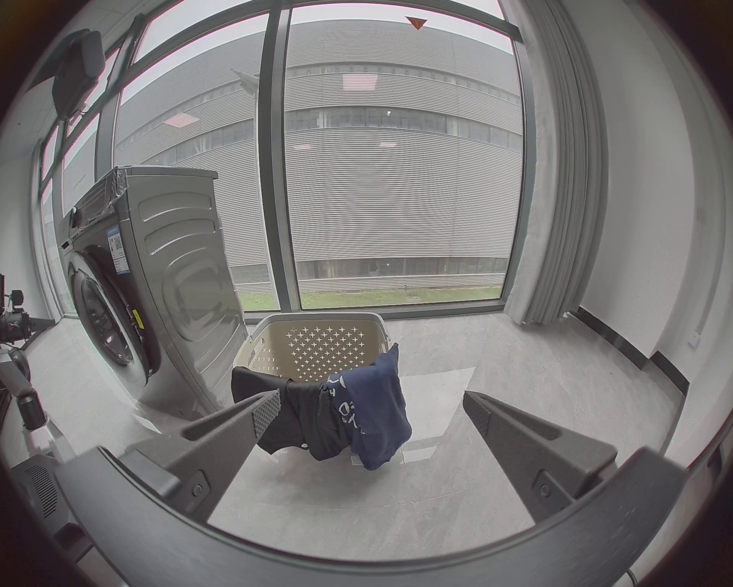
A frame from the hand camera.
Next: the surface at (330, 130) or the black garment at (297, 415), which is closer to the camera?
Answer: black garment at (297, 415)
What depth does the camera see the surface at (362, 269) at, in cm? Just the number.
Answer: 114.5
please estimate depth for the surface at (439, 194)
(in cm) Just the number.
Answer: 99.1
Estimate the camera's range to the surface at (428, 338). (in cm) Just the number.
Answer: 102.8
